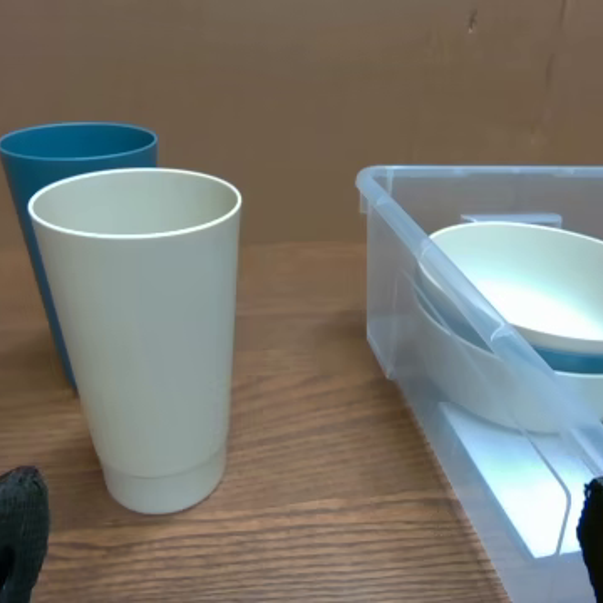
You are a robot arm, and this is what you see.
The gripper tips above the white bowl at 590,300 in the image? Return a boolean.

False.

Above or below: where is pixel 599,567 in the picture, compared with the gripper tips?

Pixel 599,567 appears below the gripper tips in the picture.

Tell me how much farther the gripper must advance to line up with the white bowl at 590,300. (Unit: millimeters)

I'd say 292 millimeters.

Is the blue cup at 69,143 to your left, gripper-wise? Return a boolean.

True

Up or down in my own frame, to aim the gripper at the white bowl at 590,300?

Shift down.

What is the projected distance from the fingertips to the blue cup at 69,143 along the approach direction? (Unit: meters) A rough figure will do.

Around 0.28 meters to go.

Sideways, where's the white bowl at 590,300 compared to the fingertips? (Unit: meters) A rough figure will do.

I'd say 0.20 meters to the right.

